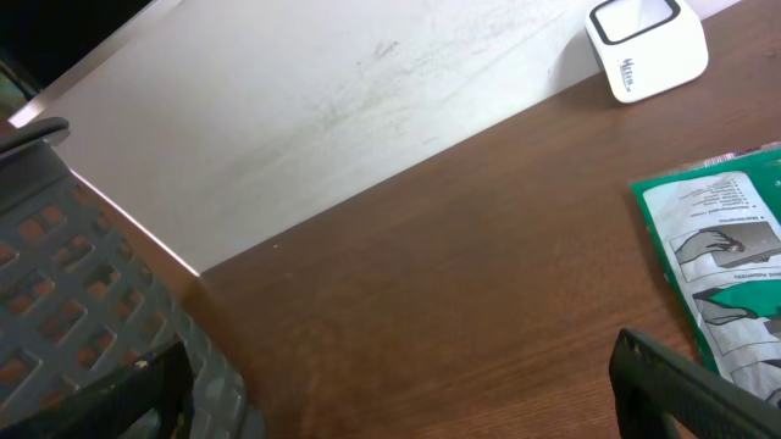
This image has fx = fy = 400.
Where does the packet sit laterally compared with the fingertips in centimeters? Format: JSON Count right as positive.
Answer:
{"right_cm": 21.5}
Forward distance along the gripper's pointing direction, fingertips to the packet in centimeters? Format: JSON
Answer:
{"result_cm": 17.1}
